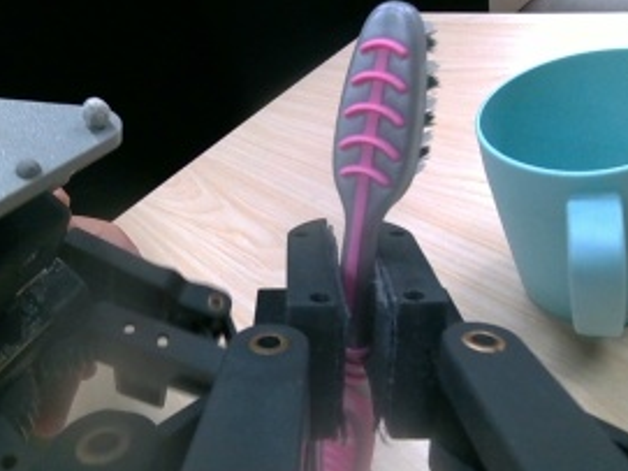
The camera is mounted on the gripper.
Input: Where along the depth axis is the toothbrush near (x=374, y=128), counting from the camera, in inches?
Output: approx. 3 inches
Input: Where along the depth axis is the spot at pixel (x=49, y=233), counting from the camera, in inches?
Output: approx. 5 inches
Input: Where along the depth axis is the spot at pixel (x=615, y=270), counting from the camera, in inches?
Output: approx. 6 inches
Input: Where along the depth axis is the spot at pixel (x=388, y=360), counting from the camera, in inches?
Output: approx. 3 inches
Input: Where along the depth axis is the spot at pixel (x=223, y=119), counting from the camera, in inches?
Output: approx. 51 inches
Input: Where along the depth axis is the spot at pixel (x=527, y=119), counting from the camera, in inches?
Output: approx. 10 inches
